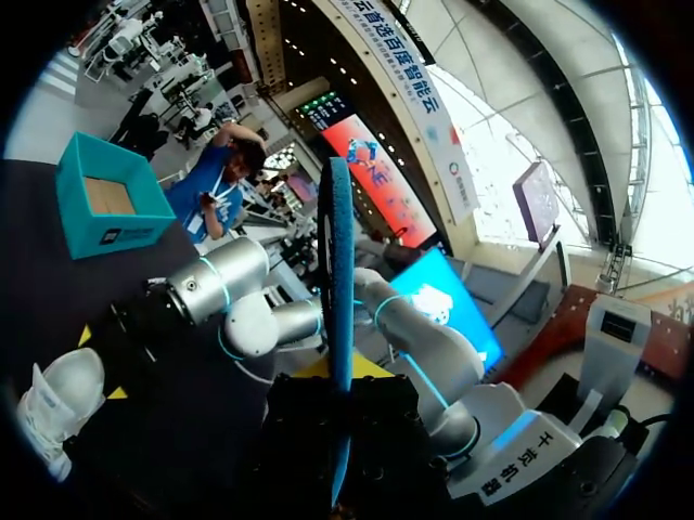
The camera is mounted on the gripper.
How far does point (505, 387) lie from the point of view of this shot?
Somewhere near 0.4 m.
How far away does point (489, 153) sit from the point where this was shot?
Estimated at 5.3 m.
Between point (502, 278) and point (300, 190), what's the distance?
It comes to 6.2 m.
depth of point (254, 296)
Its depth is about 0.4 m.
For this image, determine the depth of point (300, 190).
Its depth is about 7.0 m.
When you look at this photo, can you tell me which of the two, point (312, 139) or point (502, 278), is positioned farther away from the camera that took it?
Looks like point (312, 139).
